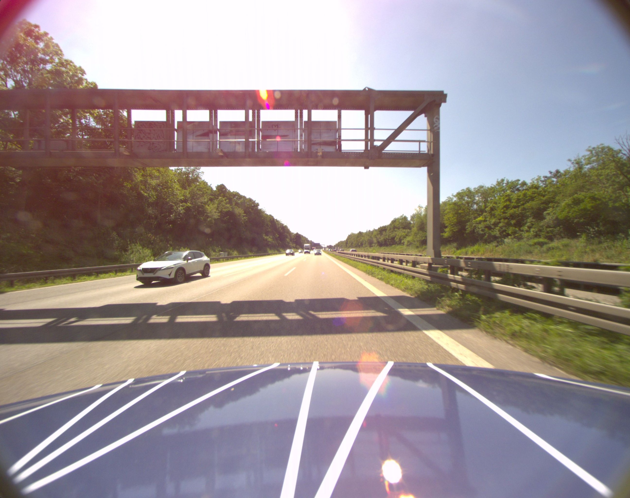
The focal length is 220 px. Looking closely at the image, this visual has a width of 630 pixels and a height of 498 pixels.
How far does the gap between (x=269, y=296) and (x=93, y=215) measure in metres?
31.7

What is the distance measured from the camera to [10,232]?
617 inches

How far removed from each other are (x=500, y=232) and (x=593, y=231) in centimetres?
1135

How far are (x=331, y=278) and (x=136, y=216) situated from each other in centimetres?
3466

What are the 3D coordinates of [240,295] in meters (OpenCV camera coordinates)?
(-2.82, 1.64, 8.19)

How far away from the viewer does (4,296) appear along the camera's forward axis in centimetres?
946

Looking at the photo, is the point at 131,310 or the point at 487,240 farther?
the point at 487,240

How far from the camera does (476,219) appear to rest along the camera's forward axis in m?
41.8

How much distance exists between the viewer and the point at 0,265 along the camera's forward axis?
12.3 m

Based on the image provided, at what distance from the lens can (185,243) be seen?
119 feet

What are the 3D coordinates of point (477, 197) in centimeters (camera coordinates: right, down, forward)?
(3253, -1087, 4455)

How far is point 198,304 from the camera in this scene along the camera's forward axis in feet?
23.2

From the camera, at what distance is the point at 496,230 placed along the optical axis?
122ft

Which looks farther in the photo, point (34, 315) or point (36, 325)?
point (34, 315)

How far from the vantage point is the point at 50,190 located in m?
20.8

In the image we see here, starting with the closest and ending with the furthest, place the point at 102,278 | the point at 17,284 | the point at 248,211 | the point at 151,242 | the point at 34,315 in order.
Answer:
the point at 34,315, the point at 17,284, the point at 102,278, the point at 151,242, the point at 248,211

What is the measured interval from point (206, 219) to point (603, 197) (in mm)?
54745

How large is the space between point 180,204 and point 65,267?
2129 centimetres

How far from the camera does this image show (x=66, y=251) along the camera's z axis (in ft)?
56.9

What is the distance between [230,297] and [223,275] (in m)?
7.59

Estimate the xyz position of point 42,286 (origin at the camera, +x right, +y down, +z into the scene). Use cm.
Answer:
(-1636, 206, 1321)

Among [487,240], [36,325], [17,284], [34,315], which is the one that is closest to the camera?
[36,325]

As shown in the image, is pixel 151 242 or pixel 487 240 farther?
pixel 487 240
